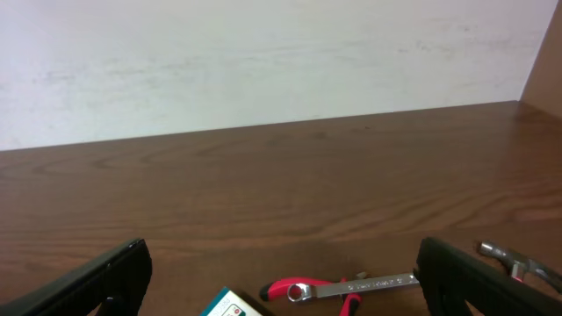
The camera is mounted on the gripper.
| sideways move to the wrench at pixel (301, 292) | right by 0.02 m |
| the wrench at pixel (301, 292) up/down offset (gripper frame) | down by 0.15 m |
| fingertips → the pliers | 0.19 m |
